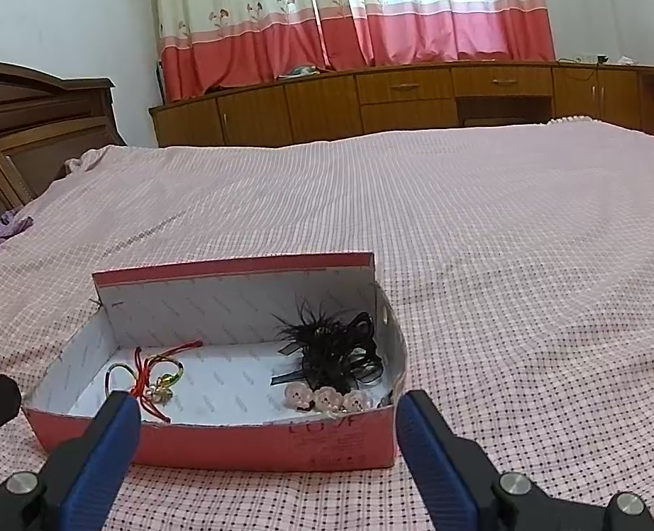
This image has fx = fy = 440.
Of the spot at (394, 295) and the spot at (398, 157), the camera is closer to the spot at (394, 295).
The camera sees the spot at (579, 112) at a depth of 200.8 cm.
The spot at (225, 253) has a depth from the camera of 60.7 cm.
